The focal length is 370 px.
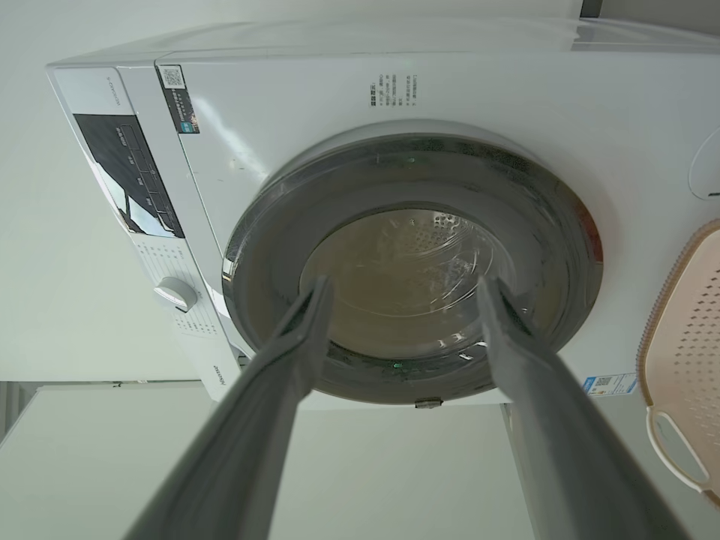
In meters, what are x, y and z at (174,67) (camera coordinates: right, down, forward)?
(-0.177, -0.194, 0.367)

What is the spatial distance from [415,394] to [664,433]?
1.200 feet

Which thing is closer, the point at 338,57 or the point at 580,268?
the point at 338,57

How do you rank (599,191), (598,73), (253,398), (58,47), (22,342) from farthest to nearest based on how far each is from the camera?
(22,342) > (58,47) > (599,191) > (598,73) > (253,398)

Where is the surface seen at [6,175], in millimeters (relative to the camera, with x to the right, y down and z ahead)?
(-1008, -269, 1121)

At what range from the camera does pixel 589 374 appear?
647 mm

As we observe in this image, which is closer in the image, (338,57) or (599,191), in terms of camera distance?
(338,57)

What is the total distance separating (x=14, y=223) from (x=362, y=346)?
1.25 m

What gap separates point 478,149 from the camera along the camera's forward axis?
340 millimetres

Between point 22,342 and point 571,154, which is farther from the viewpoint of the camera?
point 22,342

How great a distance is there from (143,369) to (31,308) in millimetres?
453

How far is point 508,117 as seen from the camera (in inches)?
14.73

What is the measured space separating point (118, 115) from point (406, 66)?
0.30 m

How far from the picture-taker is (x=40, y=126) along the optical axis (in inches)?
40.31

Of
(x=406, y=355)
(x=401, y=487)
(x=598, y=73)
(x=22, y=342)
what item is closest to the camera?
(x=598, y=73)

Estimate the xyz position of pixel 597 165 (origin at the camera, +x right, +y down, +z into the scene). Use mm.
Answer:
(274, -122, 401)

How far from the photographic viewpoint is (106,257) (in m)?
1.28

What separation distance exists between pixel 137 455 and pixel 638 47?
1.78m

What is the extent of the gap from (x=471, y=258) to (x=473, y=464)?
3.540 feet

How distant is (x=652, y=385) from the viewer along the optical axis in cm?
48.4

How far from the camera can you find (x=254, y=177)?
0.43m

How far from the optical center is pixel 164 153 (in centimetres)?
42.6

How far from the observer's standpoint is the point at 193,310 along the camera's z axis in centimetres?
58.7
